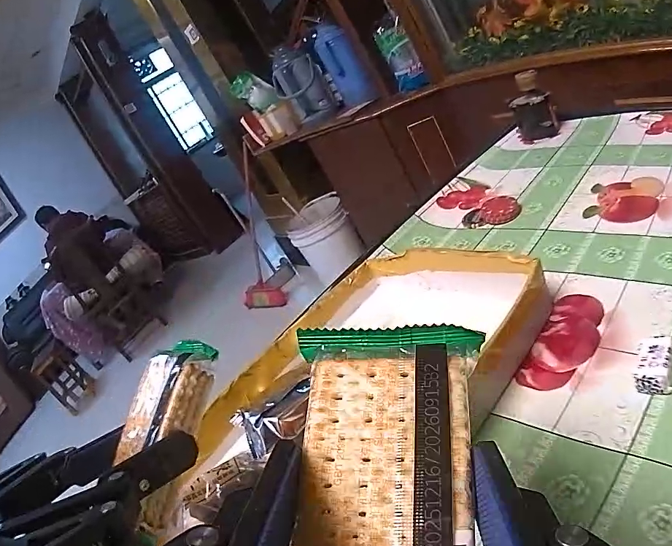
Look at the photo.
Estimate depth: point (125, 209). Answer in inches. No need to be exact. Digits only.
181
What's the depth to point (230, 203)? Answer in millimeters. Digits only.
3878
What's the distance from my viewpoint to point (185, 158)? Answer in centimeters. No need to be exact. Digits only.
368
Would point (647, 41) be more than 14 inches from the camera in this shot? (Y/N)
Y
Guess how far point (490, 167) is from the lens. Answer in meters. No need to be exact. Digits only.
0.54
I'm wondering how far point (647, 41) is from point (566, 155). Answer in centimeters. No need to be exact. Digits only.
78
